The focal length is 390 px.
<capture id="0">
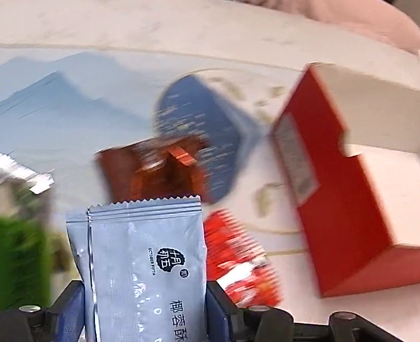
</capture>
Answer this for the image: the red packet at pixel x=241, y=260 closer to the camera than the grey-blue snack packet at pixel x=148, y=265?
no
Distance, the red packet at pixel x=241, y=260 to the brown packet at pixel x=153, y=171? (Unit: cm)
10.1 cm
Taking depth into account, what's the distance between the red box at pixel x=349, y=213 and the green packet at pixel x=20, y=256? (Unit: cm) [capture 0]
26.4 cm
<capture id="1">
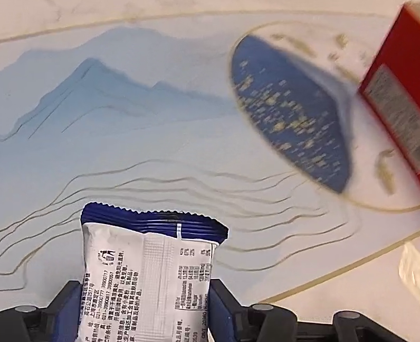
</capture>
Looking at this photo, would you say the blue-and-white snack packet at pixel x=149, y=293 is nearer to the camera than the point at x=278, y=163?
yes
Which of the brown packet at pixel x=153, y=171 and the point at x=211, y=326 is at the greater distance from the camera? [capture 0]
the brown packet at pixel x=153, y=171
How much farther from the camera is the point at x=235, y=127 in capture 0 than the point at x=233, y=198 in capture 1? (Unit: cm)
18.8 cm
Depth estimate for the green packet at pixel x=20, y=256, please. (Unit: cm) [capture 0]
24.0 cm
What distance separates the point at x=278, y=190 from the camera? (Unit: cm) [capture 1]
28.2 cm
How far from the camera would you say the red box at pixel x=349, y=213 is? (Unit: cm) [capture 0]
32.6 cm
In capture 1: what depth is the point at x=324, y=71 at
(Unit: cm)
38.5 cm
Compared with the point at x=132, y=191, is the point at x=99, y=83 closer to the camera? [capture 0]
no
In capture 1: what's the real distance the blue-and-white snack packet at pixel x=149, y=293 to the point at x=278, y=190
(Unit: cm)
16.3 cm
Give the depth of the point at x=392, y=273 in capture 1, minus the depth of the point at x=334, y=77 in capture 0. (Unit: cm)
-15.0 cm
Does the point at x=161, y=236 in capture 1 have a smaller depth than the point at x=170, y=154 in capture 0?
yes
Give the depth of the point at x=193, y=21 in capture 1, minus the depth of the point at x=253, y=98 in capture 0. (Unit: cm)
-11.8 cm
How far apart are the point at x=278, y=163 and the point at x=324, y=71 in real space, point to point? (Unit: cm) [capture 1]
14.5 cm
